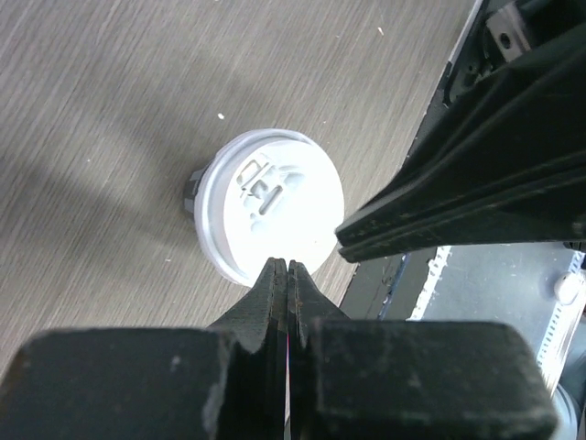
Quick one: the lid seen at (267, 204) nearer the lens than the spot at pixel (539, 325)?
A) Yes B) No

A) Yes

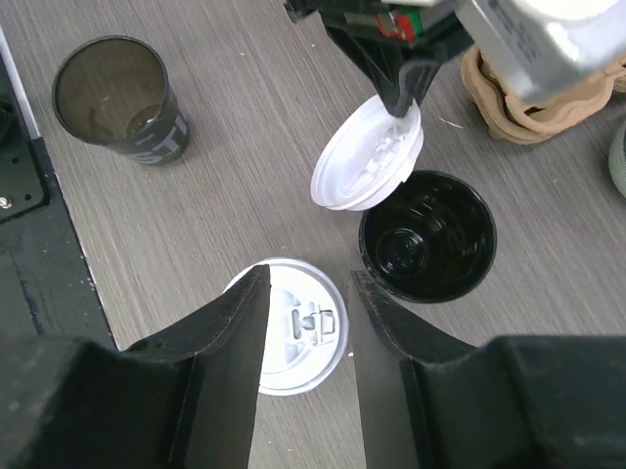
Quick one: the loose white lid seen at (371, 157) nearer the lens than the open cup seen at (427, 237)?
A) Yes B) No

A) Yes

